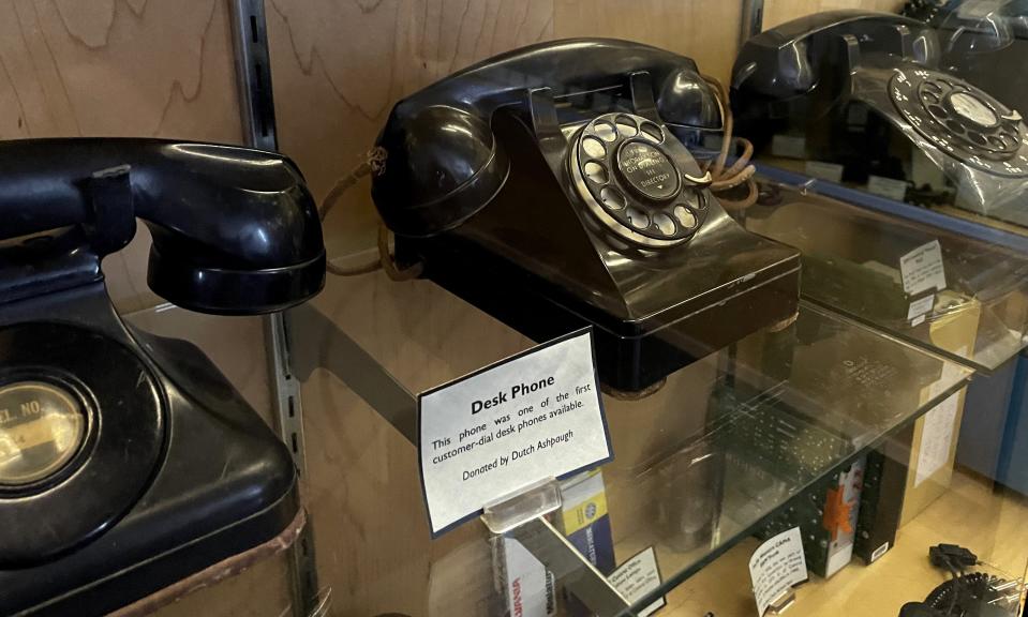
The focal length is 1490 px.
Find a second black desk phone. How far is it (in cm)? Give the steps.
Pixel: (581, 206)
Opposite edges: (398, 103), (787, 318)
Size in the image = √((787 - 398)² + (318 - 103)²) = 444 px
Physical size ≈ 23.8 cm
Depth = focal length × physical size / size in the image = 1490 × 23.8 / 444 = 79.9 cm
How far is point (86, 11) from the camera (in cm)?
75.8
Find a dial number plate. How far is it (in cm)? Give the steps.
Pixel: (636, 181)
Opposite edges: (585, 125), (688, 239)
Size in the image = √((688 - 585)² + (239 - 125)²) = 154 px
Physical size ≈ 8.3 cm
Depth = focal length × physical size / size in the image = 1490 × 8.3 / 154 = 80.3 cm
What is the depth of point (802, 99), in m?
1.004
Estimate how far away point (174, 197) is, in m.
0.683
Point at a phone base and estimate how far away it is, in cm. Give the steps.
Pixel: (612, 336)
Opposite edges: (397, 253), (792, 317)
Size in the image = √((792 - 397)² + (317 - 253)²) = 400 px
Physical size ≈ 20.9 cm
Depth = focal length × physical size / size in the image = 1490 × 20.9 / 400 = 77.9 cm
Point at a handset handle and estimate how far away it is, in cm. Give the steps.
Pixel: (827, 50)
Opposite edges: (732, 70), (932, 31)
Size in the image = √((932 - 732)² + (70 - 31)²) = 204 px
Physical size ≈ 13.6 cm
Depth = focal length × physical size / size in the image = 1490 × 13.6 / 204 = 99.3 cm
